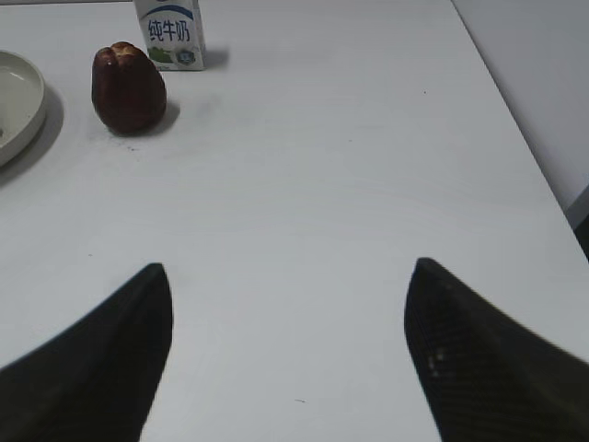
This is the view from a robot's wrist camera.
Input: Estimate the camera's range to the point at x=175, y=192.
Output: about 15.7 inches
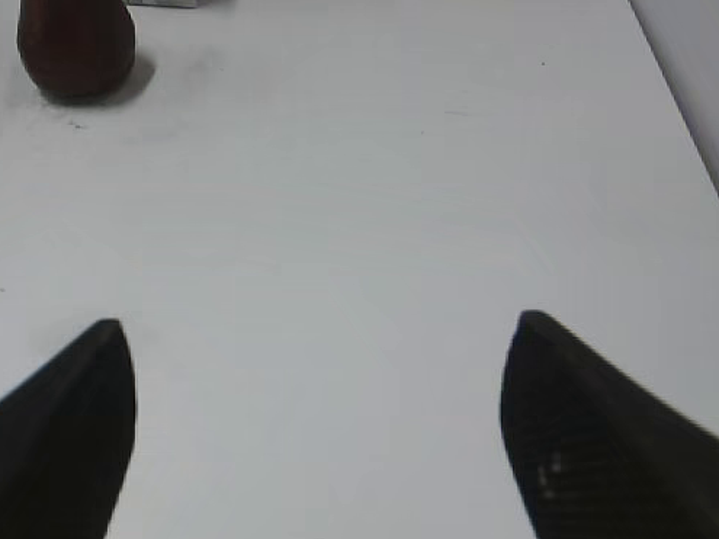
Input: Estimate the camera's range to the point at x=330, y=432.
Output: about 12.5 inches
